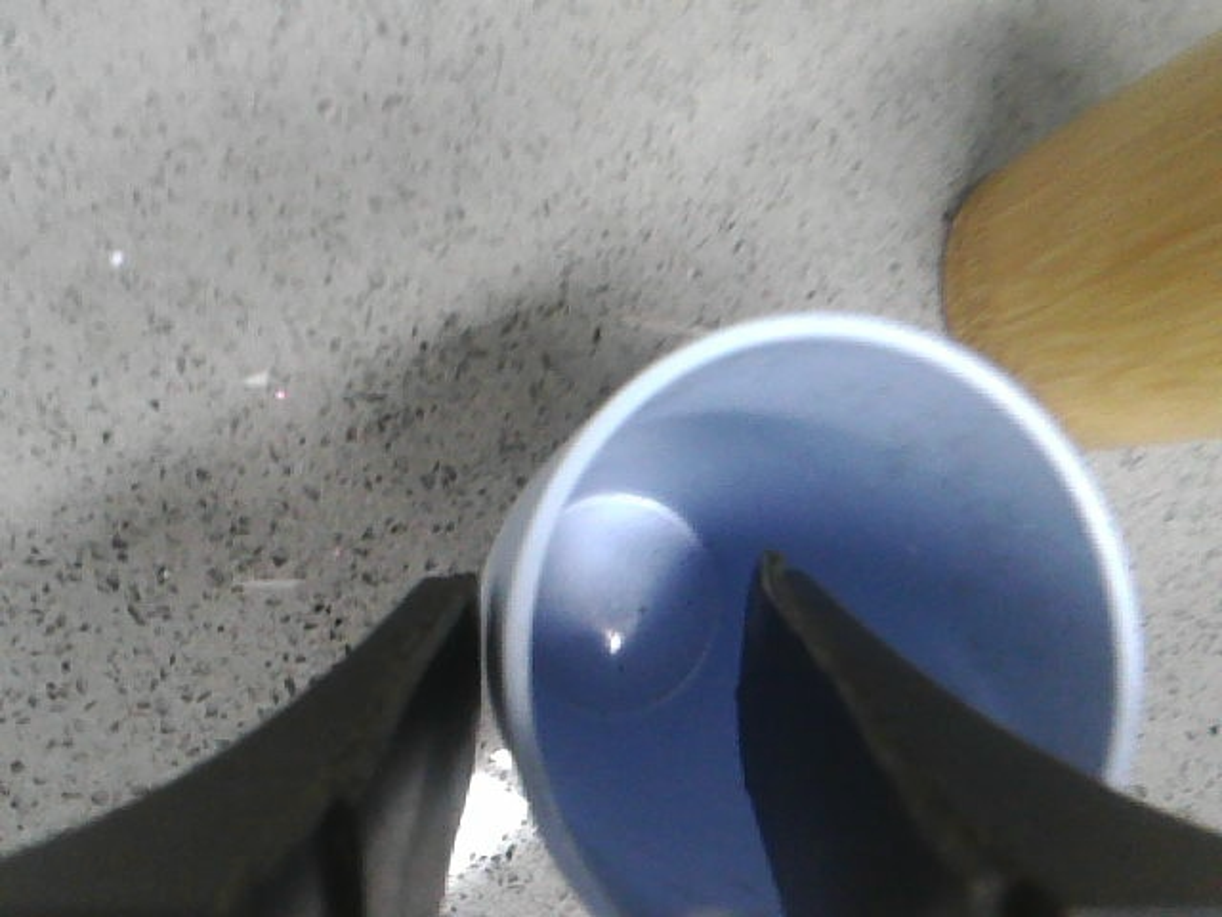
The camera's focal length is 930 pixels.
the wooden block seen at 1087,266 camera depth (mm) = 189
